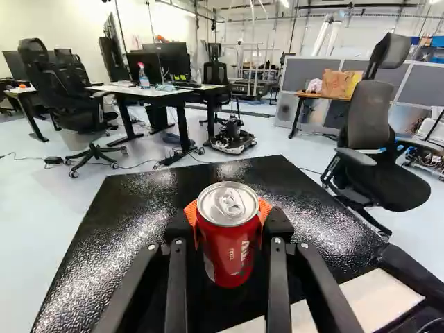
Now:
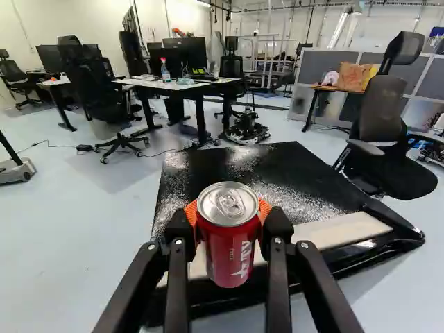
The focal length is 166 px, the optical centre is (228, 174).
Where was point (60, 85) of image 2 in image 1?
[30, 93]
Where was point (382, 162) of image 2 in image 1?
[373, 171]
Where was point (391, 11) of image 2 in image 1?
[369, 22]
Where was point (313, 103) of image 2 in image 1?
[298, 110]
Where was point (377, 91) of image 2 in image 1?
[364, 97]
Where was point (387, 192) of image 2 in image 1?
[380, 203]
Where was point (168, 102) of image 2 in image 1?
[150, 109]
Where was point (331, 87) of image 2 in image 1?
[315, 94]
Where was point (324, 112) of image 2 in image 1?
[309, 119]
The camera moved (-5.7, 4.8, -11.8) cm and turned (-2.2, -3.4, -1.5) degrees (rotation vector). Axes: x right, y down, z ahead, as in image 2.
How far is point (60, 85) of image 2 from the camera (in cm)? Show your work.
Same point in image 1: (30, 93)
Lens distortion: too large to triangulate
Estimated depth ≈ 214.3 cm
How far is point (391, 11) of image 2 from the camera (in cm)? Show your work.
Same point in image 1: (369, 22)
Lens distortion: too large to triangulate
Estimated depth ≈ 489.8 cm
